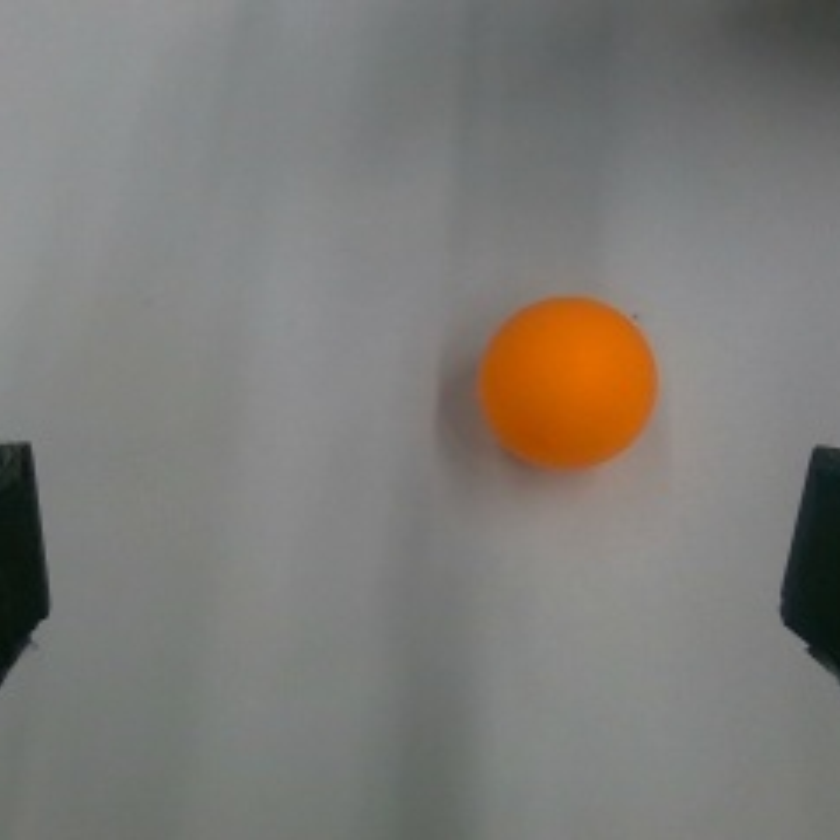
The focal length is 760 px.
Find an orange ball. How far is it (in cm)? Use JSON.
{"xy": [572, 358], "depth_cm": 16.4}
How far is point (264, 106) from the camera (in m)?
0.239
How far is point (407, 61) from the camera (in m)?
0.239
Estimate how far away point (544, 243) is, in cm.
21.4
